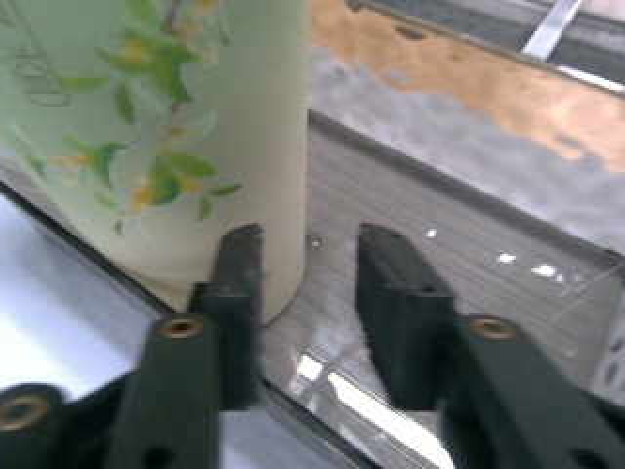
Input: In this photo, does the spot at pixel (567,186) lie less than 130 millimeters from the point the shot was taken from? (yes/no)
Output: no
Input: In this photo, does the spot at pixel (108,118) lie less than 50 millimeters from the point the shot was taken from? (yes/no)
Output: no
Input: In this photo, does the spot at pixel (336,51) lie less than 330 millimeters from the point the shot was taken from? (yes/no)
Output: yes
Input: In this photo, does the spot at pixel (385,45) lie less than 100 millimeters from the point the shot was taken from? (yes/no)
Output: no
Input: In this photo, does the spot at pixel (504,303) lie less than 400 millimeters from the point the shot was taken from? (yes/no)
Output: yes
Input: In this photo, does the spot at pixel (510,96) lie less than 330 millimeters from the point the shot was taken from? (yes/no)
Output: yes
